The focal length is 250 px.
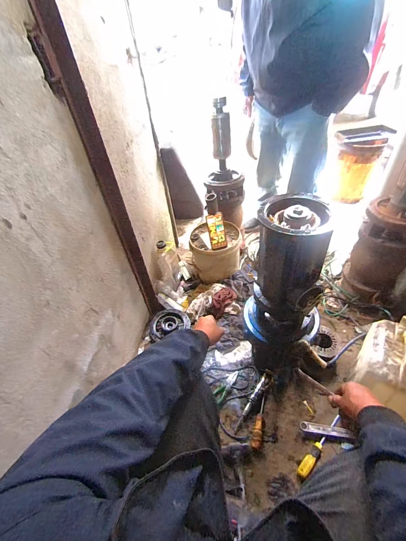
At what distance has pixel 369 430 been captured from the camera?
1.453 feet

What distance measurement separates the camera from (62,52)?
0.571 m

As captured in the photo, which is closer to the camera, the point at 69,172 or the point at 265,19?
the point at 69,172

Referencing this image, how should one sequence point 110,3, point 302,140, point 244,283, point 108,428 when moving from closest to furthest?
point 108,428 → point 110,3 → point 302,140 → point 244,283

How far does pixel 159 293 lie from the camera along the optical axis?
48.61 inches

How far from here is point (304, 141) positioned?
1.042m

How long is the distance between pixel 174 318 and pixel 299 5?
1207mm

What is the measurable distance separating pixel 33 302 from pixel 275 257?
57.6cm

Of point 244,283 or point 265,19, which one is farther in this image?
point 244,283

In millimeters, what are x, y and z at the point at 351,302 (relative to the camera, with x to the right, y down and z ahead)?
(677, 148, 1146)

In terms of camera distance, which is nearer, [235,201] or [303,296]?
[303,296]

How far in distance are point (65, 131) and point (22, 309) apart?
1.430 ft

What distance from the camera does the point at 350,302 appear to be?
115.1 centimetres

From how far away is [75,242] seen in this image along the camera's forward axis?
0.690 m

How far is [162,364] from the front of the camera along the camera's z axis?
0.468 metres

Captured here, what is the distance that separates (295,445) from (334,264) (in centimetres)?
87.6

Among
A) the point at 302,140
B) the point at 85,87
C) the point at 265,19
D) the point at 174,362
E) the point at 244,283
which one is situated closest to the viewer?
the point at 174,362

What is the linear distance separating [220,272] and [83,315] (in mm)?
664

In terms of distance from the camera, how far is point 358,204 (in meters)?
1.731

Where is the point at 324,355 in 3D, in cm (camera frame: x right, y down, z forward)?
(43.8, 30.8, 90.8)

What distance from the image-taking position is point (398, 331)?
2.420 ft

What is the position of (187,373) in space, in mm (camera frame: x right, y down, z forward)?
(-32, 213, 519)

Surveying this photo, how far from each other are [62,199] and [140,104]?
0.595 meters
